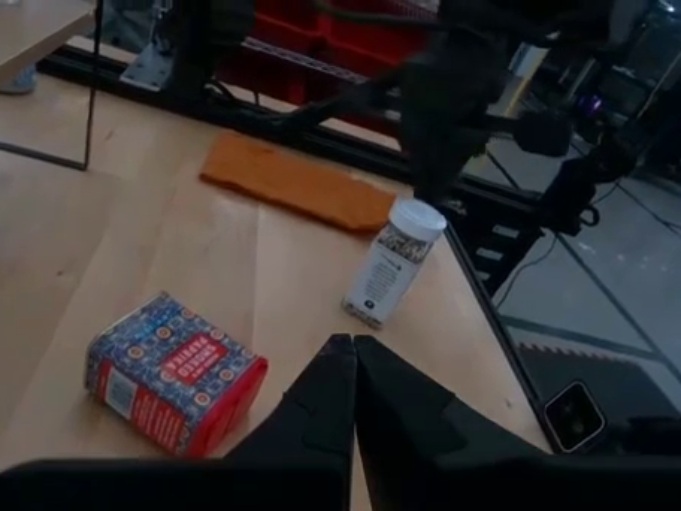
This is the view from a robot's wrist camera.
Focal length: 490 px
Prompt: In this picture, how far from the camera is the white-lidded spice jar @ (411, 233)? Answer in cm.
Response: 37.2 centimetres.

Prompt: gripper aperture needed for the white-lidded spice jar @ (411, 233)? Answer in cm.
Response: 4.0 centimetres.

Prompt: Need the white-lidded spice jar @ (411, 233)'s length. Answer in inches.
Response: 4.3 inches.

